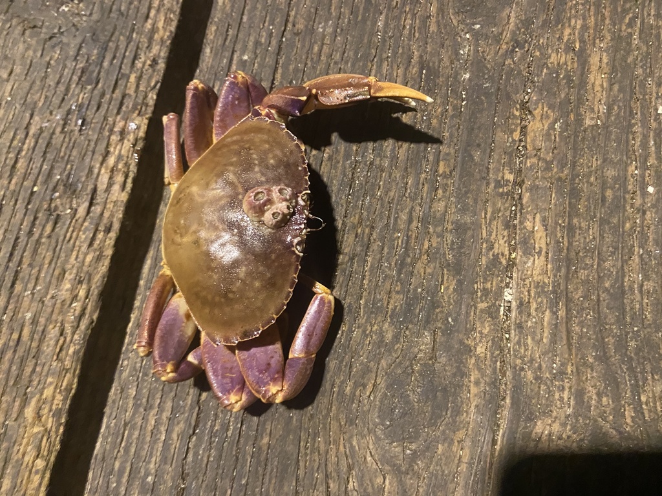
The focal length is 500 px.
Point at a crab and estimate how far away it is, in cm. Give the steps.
Location: (241, 238)
Opposite edges: (220, 402), (265, 90)
Span in pixels = √((265 - 220)² + (402 - 90)²) = 315 px
Physical span ≈ 12.6 cm
Depth = focal length · physical span / span in pixels = 500 · 12.6 / 315 = 20.0 cm
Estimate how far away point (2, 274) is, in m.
0.187
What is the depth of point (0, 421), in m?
0.178
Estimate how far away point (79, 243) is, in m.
0.191
